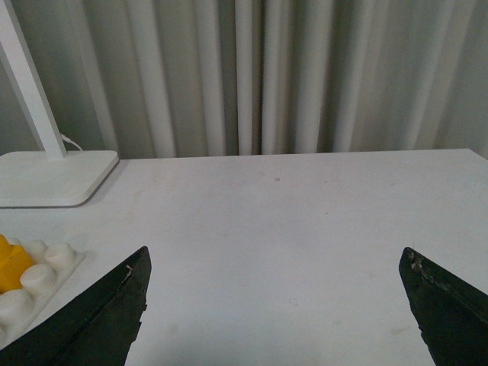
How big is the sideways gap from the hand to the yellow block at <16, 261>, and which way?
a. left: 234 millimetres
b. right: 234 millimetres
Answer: a.
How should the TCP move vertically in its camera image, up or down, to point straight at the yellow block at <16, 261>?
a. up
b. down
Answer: b.
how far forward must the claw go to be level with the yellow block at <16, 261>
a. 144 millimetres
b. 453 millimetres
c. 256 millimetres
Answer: a.
